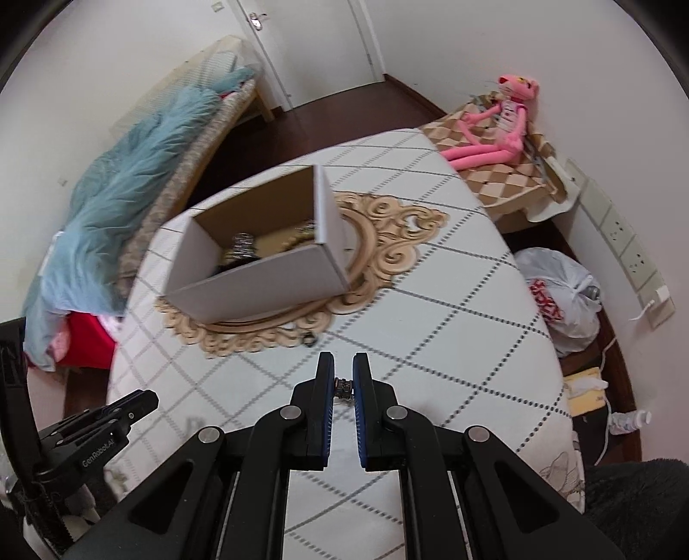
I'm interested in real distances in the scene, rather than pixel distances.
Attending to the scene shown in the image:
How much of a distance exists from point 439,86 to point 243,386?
1.48 m

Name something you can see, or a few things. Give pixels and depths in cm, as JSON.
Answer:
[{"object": "open cardboard box", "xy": [259, 280], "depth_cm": 21.3}]

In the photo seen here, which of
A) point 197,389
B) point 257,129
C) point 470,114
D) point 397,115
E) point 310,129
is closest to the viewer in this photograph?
point 197,389

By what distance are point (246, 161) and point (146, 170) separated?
1119mm

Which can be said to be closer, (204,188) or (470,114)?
(470,114)

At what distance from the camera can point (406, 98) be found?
1.47 m

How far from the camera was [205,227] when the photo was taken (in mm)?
302

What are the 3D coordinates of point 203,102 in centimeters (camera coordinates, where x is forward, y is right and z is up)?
(90.3, -67.5, 92.0)

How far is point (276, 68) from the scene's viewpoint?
1575mm

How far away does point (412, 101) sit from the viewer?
4.595 feet

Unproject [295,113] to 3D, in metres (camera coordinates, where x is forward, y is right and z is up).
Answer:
(1.862, -0.408, 1.530)

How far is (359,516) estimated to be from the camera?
0.467ft

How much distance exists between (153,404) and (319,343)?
0.548 feet

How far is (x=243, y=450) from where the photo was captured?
2.38 inches

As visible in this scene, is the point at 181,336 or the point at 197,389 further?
the point at 181,336

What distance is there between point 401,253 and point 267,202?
162 mm

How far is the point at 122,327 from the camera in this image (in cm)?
34.4

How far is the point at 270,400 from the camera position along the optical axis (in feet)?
0.69
